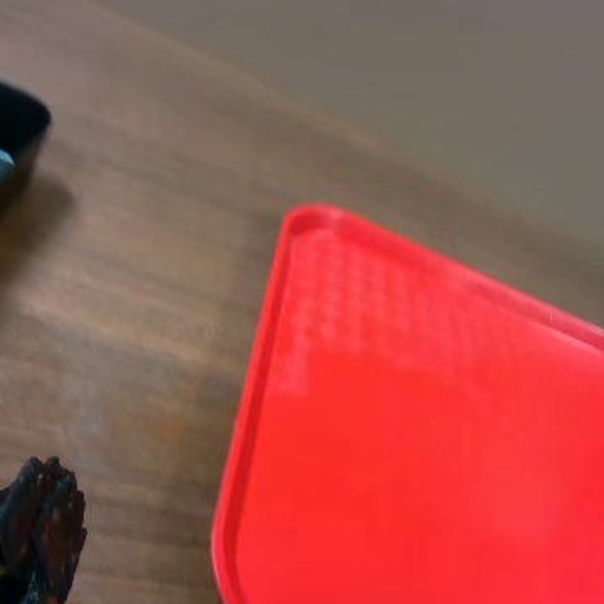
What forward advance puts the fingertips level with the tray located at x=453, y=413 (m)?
0.196 m
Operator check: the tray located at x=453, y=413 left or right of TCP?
Right
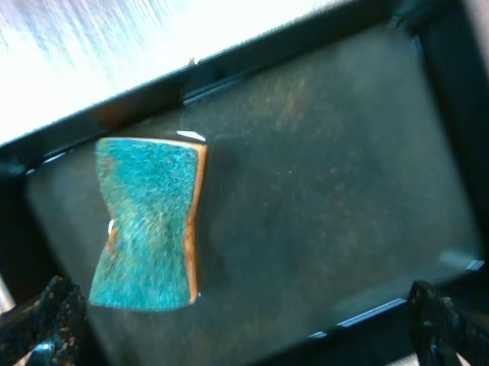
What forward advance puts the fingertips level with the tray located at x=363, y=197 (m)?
0.117 m
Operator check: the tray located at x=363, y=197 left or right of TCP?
Right
